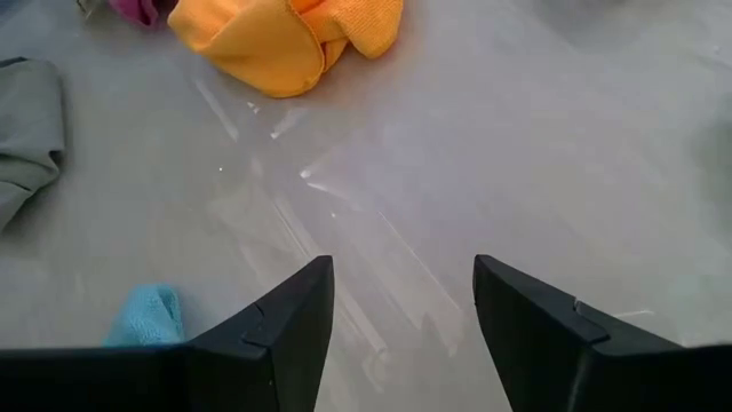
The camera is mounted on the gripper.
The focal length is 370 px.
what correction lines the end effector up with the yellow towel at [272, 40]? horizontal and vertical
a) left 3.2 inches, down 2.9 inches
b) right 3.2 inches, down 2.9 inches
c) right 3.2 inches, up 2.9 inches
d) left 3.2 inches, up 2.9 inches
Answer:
d
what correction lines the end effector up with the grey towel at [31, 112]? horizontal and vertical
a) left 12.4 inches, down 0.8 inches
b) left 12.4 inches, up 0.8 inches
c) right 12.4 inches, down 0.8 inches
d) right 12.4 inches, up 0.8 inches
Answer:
b
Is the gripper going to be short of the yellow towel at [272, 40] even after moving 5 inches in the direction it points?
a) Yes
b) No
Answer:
a
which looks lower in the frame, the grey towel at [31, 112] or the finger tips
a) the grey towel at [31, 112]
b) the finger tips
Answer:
b
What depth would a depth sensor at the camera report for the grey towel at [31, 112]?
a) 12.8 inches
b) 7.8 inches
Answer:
a
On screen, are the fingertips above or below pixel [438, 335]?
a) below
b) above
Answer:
b
